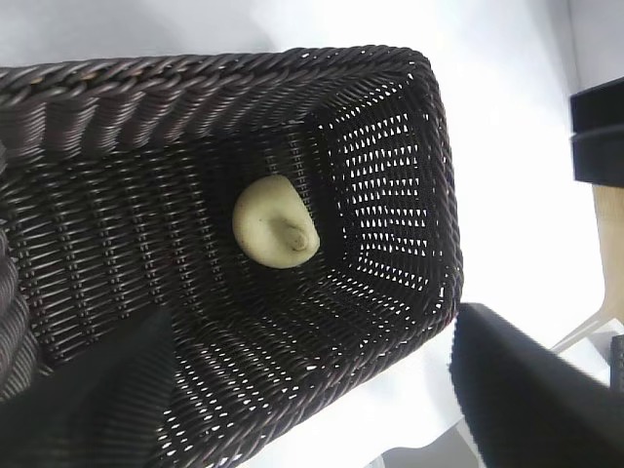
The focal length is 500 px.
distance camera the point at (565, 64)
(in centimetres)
65.5 cm

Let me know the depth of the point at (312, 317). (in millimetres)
345 mm

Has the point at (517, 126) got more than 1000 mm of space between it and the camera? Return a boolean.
false

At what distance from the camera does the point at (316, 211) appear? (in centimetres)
39.5 cm

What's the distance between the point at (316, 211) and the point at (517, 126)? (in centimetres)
32.4 cm

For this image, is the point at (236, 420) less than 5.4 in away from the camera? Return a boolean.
false

